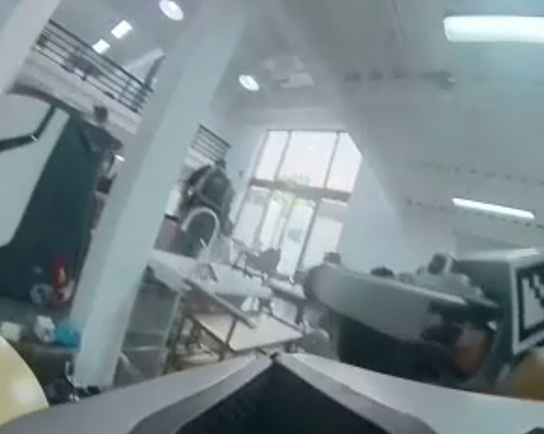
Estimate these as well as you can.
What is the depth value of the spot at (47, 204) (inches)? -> Depth: 47.0in.
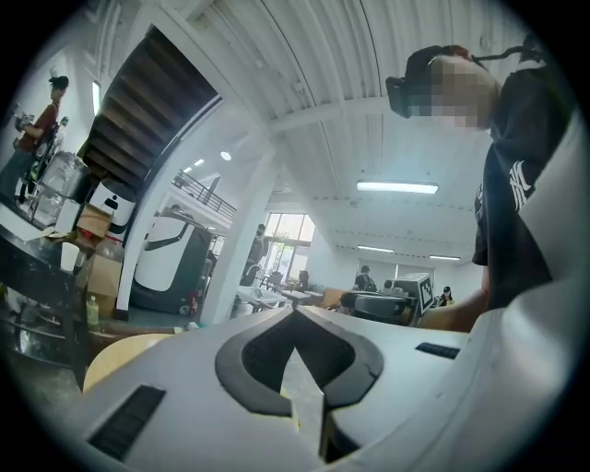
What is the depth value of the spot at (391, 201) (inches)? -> Depth: 92.8in.
